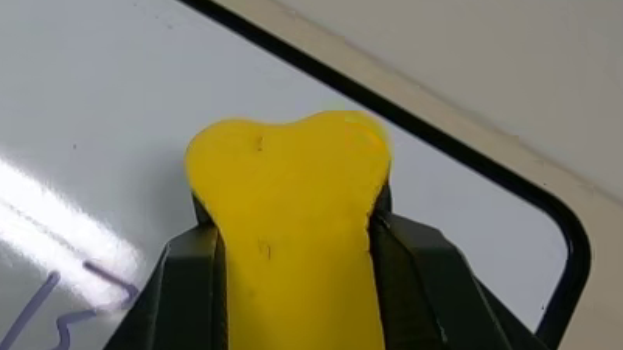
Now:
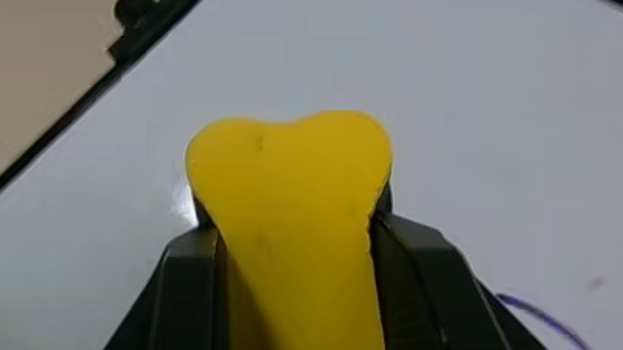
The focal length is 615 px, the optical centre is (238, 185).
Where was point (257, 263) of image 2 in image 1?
moved
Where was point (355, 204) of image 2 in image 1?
moved
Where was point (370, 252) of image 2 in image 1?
on the gripper
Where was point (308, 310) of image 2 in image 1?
moved
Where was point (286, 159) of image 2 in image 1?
moved
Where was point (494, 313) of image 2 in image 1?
on the gripper
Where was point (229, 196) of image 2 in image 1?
moved
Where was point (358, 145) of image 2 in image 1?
moved
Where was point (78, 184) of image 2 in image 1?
out of view
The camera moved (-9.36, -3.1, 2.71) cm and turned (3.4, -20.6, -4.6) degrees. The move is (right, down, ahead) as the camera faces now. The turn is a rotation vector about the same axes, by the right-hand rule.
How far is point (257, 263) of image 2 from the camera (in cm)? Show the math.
In image 1: it moved, so can't triangulate
Depth ≈ 9.5 cm
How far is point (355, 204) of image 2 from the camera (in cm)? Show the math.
In image 1: it moved, so can't triangulate
Depth ≈ 9.9 cm
